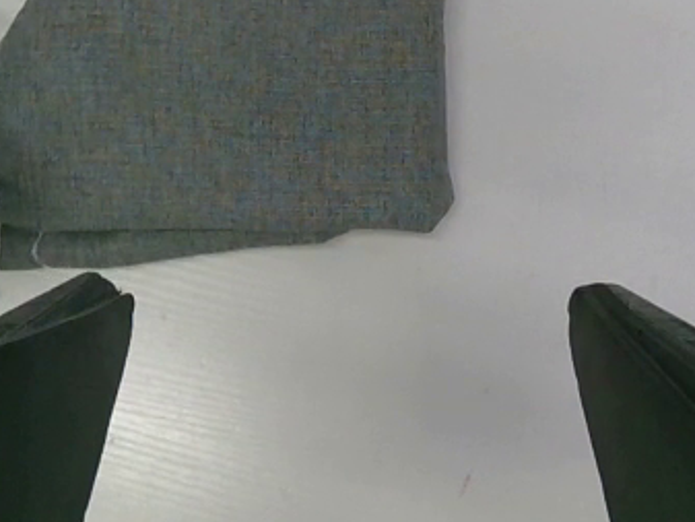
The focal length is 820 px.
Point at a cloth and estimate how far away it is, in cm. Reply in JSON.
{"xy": [215, 71], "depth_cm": 39.8}
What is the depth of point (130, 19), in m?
0.382
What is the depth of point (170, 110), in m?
0.390
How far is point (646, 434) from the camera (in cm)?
11.2
